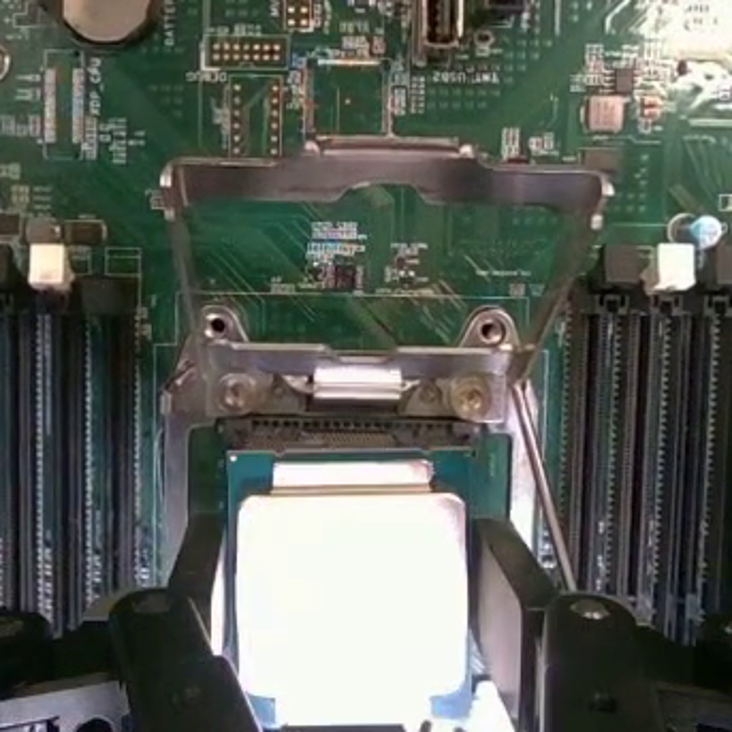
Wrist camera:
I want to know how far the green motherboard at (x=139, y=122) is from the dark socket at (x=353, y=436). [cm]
~7.6 centimetres.
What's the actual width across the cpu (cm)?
~3.8 centimetres.
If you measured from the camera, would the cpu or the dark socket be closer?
The cpu.
